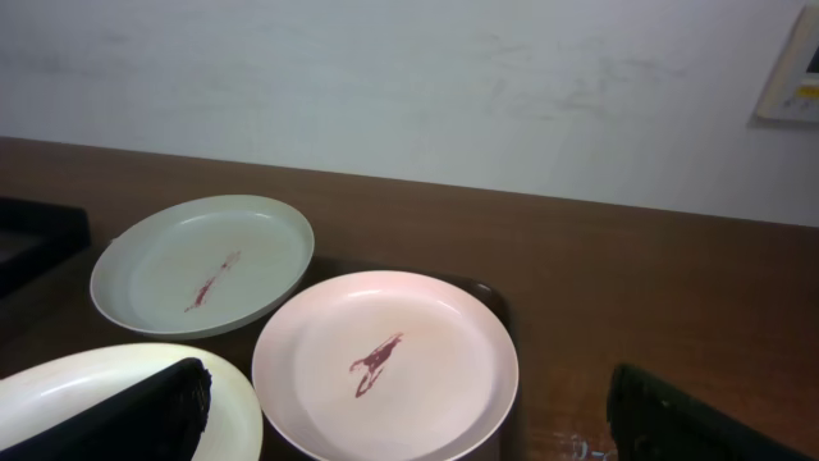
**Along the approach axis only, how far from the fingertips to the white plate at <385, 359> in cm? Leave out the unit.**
17.2

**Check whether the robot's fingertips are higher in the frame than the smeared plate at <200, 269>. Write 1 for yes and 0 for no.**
0

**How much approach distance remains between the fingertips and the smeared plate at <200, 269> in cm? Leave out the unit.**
26.0

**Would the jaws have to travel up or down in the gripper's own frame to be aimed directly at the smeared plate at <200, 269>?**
down

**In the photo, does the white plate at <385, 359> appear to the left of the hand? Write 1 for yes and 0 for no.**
1

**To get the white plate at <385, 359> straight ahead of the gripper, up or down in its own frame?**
down

